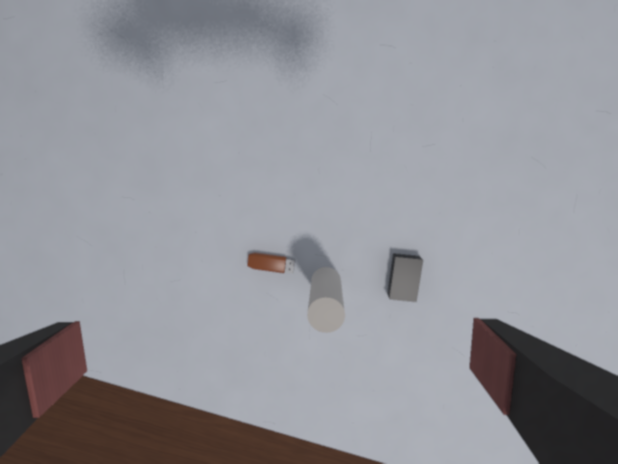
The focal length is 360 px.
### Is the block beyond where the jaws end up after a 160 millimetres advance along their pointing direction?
Yes.

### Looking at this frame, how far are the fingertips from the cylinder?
~198 millimetres.

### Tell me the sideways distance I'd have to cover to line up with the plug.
Left: 32 millimetres.

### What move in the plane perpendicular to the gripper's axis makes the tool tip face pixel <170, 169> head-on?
Left: 131 millimetres, then up: 35 millimetres.

